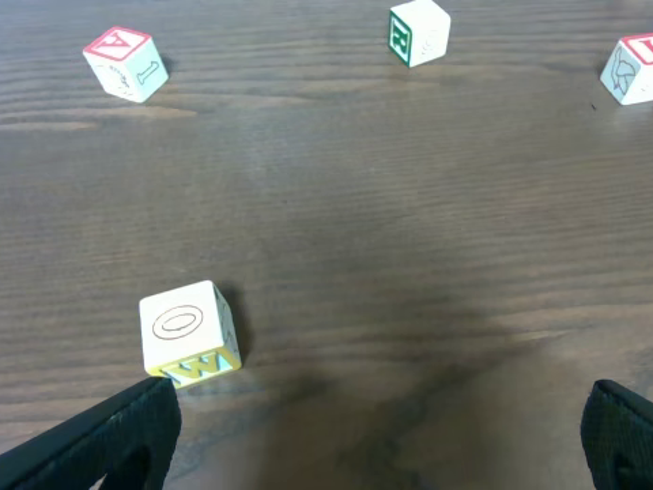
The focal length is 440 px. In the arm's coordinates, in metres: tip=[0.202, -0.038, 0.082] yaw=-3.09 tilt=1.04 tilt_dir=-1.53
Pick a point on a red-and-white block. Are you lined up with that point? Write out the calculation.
Red-and-white block: at (121, 55)
Where the gripper would land if lowered vertically: (370, 463)
Error right in the picture ≈ -0.151 m
Error up in the picture ≈ 0.214 m
Picture right, in the arm's axes = (cos(yaw), sin(yaw)) = (cos(-3.09), sin(-3.09)) = (-0.999, -0.052)
Picture up, in the arm's axes = (-sin(yaw), cos(yaw)) = (0.052, -0.999)
Move = error right · picture right + error up · picture up = -0.151 · (-0.999, -0.052) + 0.214 · (0.052, -0.999) = (0.162, -0.206) m
Goal = tip + move = (0.202, -0.038) + (0.162, -0.206) = (0.364, -0.244) m
Length of the move = √(0.162² + (-0.206)²) = 0.262 m
Lined up (within 0.02 m)? 0.262 ≥ 0.02, so no
